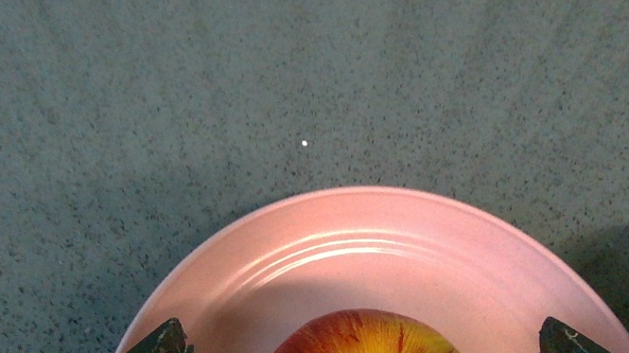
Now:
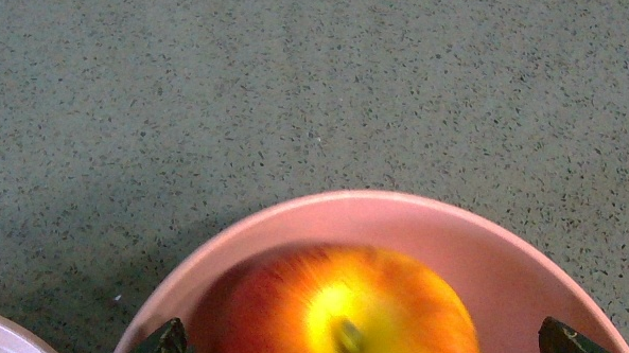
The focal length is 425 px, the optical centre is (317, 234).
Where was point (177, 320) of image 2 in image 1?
on the gripper
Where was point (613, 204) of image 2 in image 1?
out of view
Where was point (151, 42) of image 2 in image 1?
[525, 73]
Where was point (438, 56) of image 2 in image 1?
out of view
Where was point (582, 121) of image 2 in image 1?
out of view
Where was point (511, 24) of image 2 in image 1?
out of view
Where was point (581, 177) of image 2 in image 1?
out of view
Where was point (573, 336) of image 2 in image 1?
on the gripper
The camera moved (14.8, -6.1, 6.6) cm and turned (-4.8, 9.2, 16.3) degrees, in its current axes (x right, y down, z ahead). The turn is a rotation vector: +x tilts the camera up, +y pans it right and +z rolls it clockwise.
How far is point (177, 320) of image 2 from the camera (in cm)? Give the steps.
Match in image 1: it moves with the camera, so can't triangulate
Depth by eye ≈ 9.1 cm
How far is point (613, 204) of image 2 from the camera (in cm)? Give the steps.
Match in image 1: out of view, so can't triangulate
Depth by eye ≈ 19.7 cm
